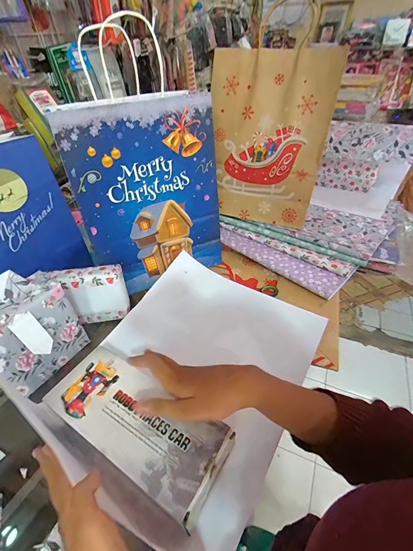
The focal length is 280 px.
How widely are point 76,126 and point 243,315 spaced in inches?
15.62

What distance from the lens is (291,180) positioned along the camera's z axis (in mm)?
604

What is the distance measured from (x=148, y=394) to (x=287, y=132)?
0.540m

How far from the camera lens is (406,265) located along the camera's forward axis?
1.915 feet

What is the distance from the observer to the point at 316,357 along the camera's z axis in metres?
0.443

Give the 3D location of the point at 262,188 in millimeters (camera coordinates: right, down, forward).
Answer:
(127, -198, 640)

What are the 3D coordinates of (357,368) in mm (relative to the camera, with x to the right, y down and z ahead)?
(951, 588, 1761)

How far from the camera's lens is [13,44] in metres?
0.547

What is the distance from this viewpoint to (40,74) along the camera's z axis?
60.1 cm

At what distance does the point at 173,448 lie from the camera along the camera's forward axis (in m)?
0.292

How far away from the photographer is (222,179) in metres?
0.661

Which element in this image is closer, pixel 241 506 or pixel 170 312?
pixel 241 506

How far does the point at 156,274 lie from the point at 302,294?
30.3cm

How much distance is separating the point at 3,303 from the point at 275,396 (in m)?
0.367

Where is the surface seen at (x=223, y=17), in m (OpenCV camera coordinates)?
(0.084, -1.327, 1.447)

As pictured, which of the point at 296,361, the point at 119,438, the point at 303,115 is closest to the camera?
the point at 119,438

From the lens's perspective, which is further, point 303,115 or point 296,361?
point 303,115

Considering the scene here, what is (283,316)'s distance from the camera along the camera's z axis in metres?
0.504

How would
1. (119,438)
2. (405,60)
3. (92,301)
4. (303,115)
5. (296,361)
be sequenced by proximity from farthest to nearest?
(405,60), (303,115), (92,301), (296,361), (119,438)

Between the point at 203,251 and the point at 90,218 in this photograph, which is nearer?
the point at 90,218

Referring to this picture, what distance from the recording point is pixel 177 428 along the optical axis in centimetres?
30.7

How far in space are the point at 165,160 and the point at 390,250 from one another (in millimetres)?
522

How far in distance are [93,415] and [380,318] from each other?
2053mm
